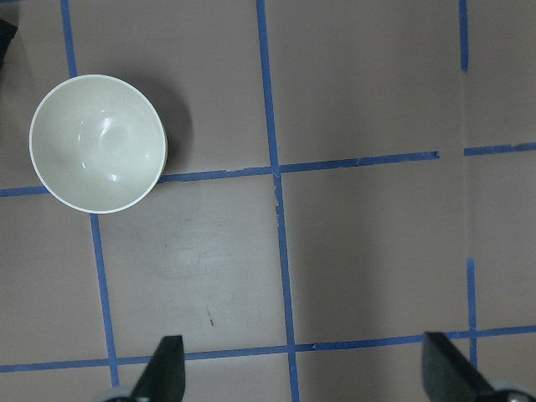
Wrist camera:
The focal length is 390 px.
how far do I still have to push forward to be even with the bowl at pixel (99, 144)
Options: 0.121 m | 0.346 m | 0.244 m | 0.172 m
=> 0.346 m
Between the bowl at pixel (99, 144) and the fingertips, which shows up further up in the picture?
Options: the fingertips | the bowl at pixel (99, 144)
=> the bowl at pixel (99, 144)
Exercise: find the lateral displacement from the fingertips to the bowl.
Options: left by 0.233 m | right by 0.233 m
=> left by 0.233 m
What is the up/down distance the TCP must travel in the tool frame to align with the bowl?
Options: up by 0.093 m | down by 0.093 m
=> up by 0.093 m
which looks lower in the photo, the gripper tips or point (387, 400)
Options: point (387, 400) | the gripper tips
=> point (387, 400)
